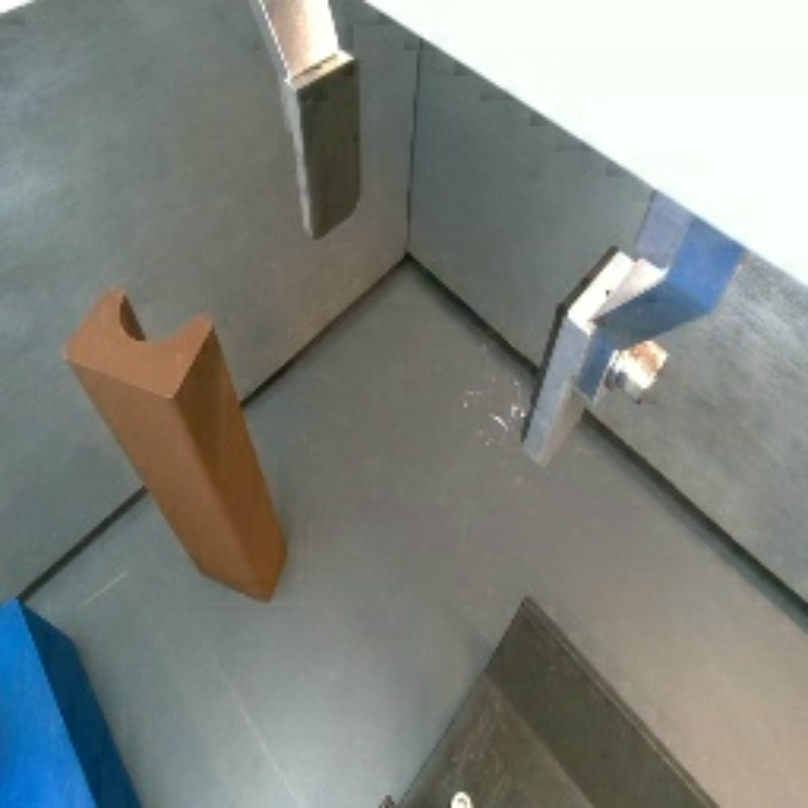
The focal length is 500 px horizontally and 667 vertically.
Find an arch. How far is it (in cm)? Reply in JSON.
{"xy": [187, 437], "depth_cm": 18.3}
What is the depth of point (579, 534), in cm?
30.5
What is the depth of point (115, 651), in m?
0.276
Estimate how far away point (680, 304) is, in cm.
9.1
